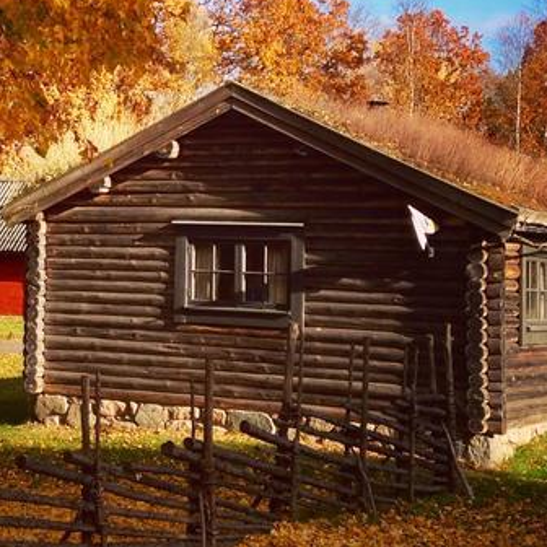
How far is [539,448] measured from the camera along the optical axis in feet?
55.2

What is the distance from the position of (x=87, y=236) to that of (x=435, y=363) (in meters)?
5.87

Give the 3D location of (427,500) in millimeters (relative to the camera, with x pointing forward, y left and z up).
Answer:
(14190, -1749, -2590)

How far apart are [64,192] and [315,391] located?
16.7 feet

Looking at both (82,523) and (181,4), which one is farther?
(181,4)

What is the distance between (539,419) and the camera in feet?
58.3

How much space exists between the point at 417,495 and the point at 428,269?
3.55 m

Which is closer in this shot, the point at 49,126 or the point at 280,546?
the point at 49,126

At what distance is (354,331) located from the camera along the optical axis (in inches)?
678

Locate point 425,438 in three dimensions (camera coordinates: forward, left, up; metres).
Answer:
(14.35, -1.76, -1.91)

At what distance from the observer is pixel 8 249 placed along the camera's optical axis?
3918 cm

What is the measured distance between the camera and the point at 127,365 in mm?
18505

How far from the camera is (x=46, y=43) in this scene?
8612 millimetres

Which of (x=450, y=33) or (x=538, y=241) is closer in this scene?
(x=538, y=241)

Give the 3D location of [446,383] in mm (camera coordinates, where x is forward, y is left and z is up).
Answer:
(15737, -2212, -1392)

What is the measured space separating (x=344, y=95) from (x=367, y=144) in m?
33.6

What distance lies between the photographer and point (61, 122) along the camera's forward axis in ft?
30.0

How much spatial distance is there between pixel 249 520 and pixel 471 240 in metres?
6.20

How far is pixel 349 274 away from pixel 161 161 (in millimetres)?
3441

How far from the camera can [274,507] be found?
12.5 m

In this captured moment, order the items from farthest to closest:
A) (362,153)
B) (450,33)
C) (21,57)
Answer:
(450,33) → (362,153) → (21,57)

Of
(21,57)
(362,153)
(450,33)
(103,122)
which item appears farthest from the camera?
(450,33)

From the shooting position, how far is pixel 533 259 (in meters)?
17.9
